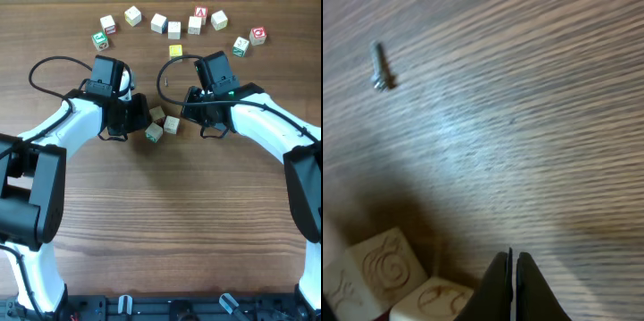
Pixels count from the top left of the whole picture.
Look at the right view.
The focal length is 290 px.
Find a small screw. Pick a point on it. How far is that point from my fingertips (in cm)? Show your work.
Where the fingertips would meet: pixel (513, 266), depth ≈ 9.5 cm
Small screw: pixel (381, 71), depth ≈ 13.4 cm
Ahead = object depth - fingertip depth = 13.4 - 9.5 = 3.9 cm
Right of the fingertips ≈ -6.1 cm
Down from the fingertips ≈ -7.6 cm
Straight-line distance = √(ahead² + right² + down²) = √(3.9² + (-6.1)² + (-7.6)²) = 10.5 cm
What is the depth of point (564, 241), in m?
0.11
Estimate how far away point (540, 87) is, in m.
0.11
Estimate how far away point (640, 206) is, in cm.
9.8
